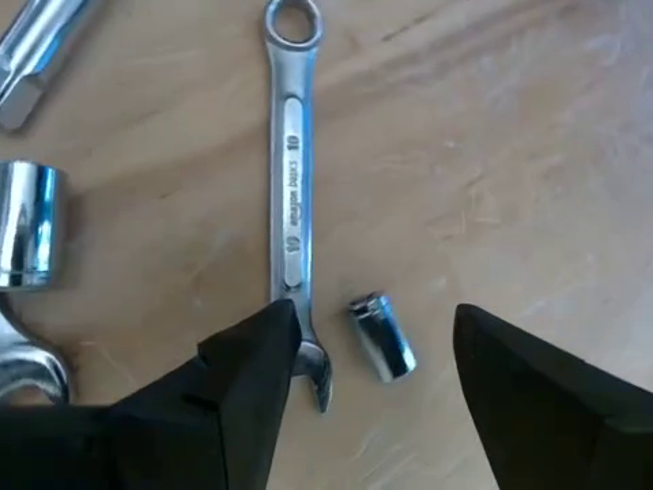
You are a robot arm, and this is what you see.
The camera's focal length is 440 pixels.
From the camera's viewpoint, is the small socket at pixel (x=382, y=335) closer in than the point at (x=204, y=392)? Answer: No.
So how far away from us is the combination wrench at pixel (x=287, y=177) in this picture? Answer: I'd say 10.3 centimetres.
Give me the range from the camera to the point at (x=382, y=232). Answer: I'd say 10.9 centimetres.
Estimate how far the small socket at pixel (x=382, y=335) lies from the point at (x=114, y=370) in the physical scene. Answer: About 6.0 centimetres, straight-line.
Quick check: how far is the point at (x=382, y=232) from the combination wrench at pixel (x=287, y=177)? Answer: Estimated: 2.7 centimetres.
